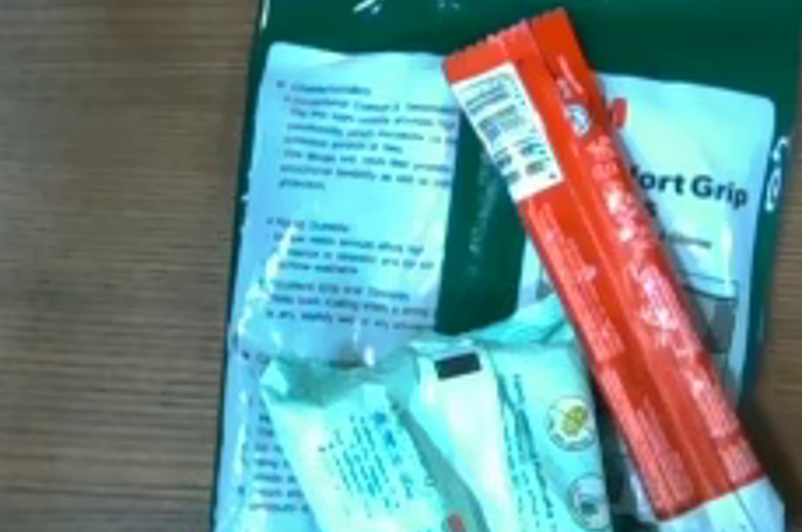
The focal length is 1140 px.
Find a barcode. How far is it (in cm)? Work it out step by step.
Pixel: (492, 96)
Edges: (482, 75), (540, 191)
Size in the image = √((540 − 482)² + (191 − 75)²) = 130 px
Physical size ≈ 3.1 cm
Distance = focal length × physical size ÷ size in the image = 1140 × 3.1 ÷ 130 = 27.2 cm
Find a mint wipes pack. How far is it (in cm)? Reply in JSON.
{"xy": [383, 264], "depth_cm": 28.2}
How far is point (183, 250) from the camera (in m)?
0.293
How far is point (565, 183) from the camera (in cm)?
27.2
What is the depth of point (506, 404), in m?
0.263
